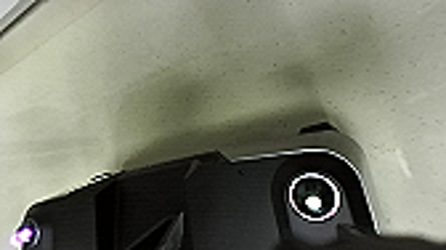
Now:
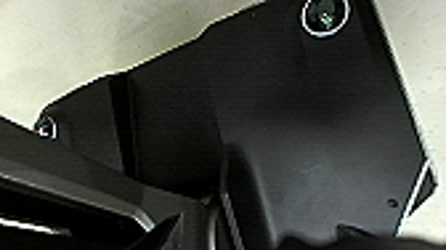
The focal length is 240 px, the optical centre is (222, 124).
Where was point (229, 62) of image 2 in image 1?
[210, 220]
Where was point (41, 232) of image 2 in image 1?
out of view
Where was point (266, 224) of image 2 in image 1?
out of view
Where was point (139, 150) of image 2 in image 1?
out of view
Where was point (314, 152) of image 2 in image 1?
out of view
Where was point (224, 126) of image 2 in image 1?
out of view
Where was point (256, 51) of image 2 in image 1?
[237, 215]
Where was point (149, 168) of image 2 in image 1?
out of view
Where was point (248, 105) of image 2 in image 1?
out of view
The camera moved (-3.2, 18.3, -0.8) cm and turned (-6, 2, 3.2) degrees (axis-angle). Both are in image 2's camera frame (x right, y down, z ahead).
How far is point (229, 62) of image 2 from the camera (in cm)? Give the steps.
In image 1: (210, 220)
Lens distortion: small
Without the rotation = (210, 220) rotated by (6, -2, -3.2) degrees = (207, 193)
Shift in y = 193 - 62 = 131 px
Pixels from centre = 193 - 124 = 69 px
Depth = (focal length × move down - pixels from centre × move ahead) / shift = (240 × 18.3 - 69 × (-0.8)) / 131 = (4392 - (-55.2)) / 131 = 4447.2 / 131 = 33.9 cm
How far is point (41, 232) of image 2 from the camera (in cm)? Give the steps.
In image 1: out of view, so can't triangulate
Depth ≈ 20.4 cm
